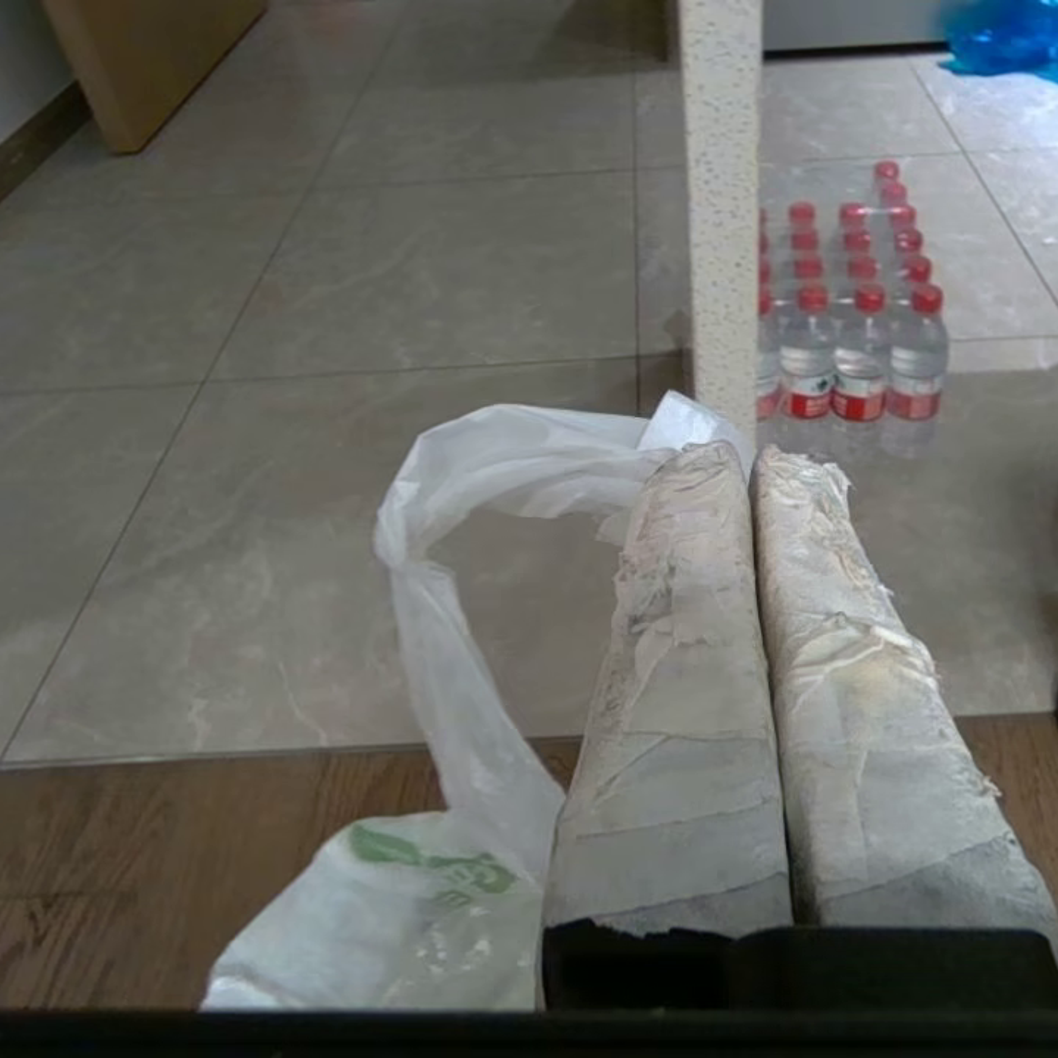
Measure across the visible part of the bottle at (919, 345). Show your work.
Real size ≈ 15.2 cm
Opposite edges: (914, 420), (924, 283)
Apparent size = √((924 - 914)² + (420 - 283)²) = 137 px
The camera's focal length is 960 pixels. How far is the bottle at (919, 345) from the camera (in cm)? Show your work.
Depth = focal length · real size / apparent size = 960 · 15.2 / 137 = 106.5 cm
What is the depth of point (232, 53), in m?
2.356
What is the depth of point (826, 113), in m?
1.899
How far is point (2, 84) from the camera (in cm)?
183.7
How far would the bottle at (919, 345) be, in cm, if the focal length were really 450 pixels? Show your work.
Depth = focal length · real size / apparent size = 450 · 15.2 / 137 = 49.9 cm
